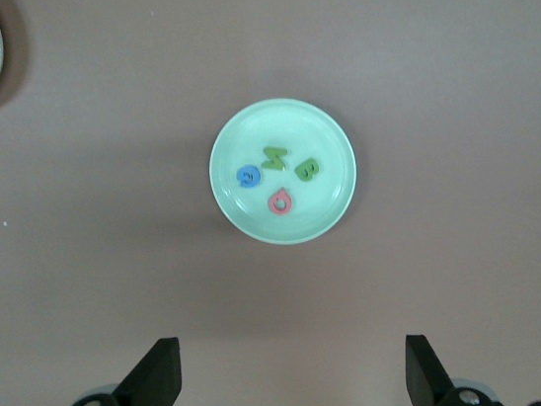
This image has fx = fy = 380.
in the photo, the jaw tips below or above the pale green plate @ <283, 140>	Below.
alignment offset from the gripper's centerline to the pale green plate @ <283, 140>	3 cm left, 10 cm up.
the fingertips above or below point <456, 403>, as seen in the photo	Above.
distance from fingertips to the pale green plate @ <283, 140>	39 cm.
